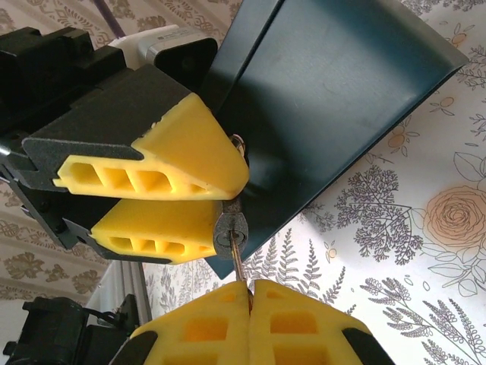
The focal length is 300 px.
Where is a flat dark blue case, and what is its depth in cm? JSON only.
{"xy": [342, 99], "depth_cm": 10.5}
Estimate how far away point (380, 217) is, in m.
0.22
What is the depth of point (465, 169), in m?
0.18
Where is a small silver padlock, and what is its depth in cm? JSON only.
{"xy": [229, 229], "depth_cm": 10.7}
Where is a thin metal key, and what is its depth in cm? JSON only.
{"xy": [237, 260], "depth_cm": 10.5}
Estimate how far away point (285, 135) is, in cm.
12.2
